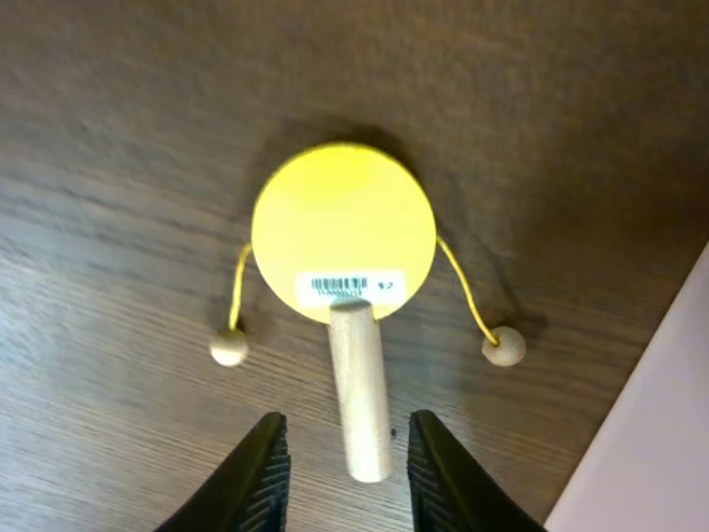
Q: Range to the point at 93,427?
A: roughly 17.2 centimetres
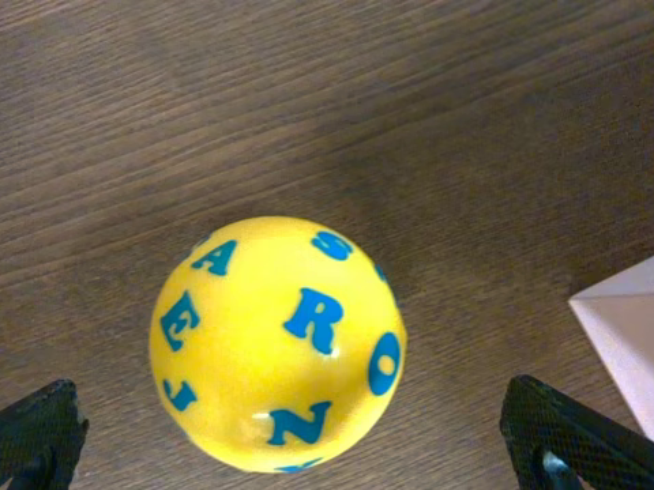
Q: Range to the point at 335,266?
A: roughly 10.6 centimetres
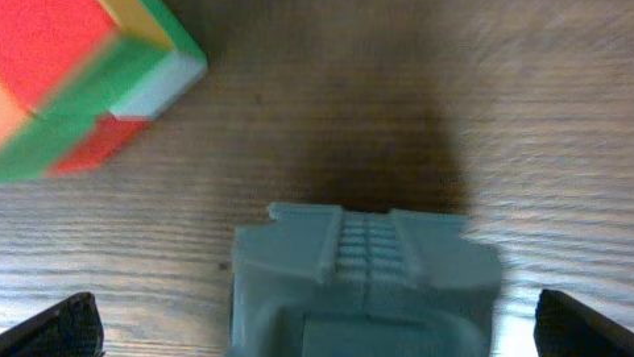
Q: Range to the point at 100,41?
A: roughly 7.7 centimetres
